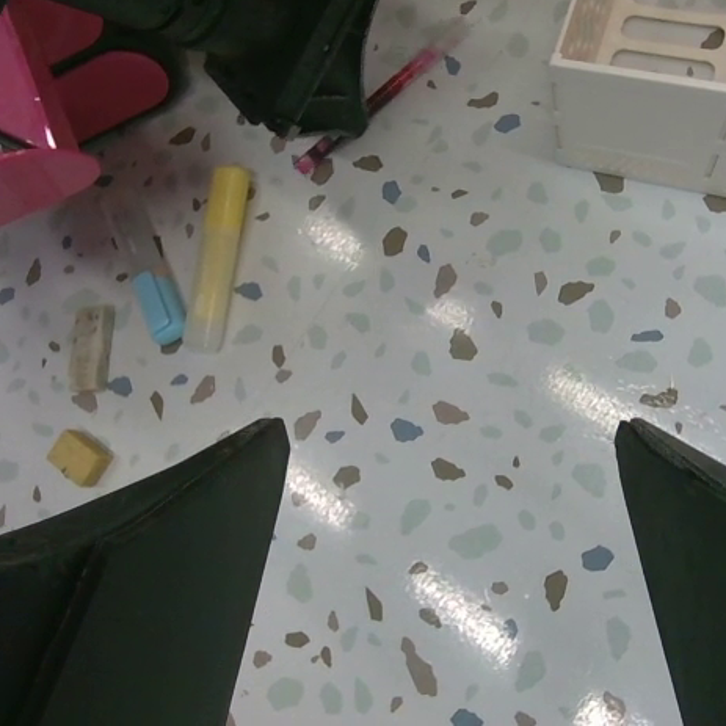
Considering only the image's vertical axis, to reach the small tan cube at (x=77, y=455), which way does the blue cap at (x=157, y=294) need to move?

down

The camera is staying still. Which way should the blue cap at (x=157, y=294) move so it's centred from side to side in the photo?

right

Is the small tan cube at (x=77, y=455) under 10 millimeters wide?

no

